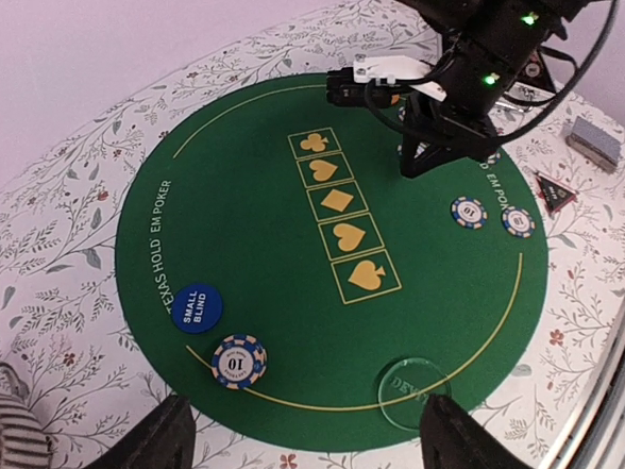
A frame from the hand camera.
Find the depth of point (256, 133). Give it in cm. 43.4 cm, roughly.
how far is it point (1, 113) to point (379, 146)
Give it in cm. 51.6 cm
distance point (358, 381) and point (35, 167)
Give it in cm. I'd say 52.5 cm.
